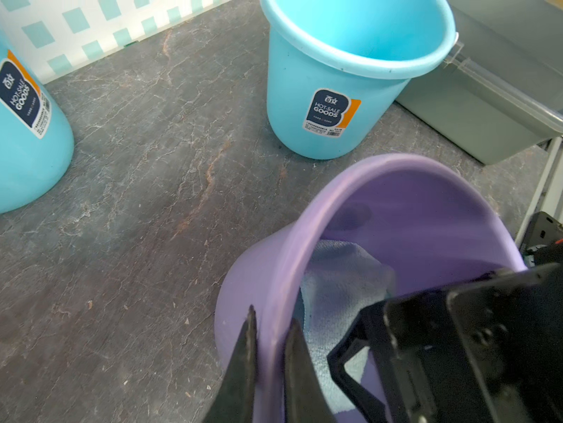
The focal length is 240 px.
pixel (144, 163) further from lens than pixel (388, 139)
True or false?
False
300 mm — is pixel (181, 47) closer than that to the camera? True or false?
False
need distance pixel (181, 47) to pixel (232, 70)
112 mm
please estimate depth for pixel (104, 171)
323 mm
